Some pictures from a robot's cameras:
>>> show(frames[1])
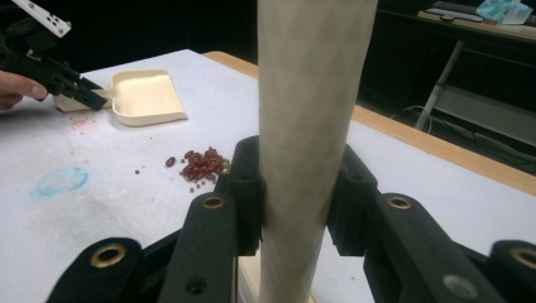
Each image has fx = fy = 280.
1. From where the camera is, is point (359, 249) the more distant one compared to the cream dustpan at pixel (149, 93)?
no
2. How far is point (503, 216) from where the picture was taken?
32.3 centimetres
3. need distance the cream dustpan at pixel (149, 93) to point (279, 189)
47.6 centimetres
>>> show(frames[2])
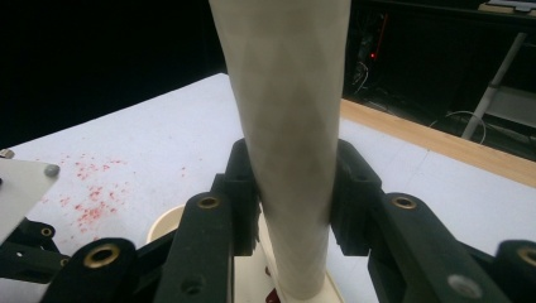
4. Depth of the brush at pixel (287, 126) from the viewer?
6.2 centimetres
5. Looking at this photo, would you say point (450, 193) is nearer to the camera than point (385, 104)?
yes
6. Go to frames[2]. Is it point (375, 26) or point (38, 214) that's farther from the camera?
point (375, 26)
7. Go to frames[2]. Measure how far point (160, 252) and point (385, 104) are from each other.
199.9 centimetres
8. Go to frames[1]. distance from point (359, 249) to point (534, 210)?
39.5 centimetres
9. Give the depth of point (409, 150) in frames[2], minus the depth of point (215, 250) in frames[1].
29.3 centimetres
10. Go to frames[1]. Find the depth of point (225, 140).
39.9 centimetres
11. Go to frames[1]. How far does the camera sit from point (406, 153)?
40.9 centimetres
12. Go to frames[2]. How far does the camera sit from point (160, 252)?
6.8 centimetres
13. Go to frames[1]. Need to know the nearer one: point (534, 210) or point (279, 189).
point (279, 189)
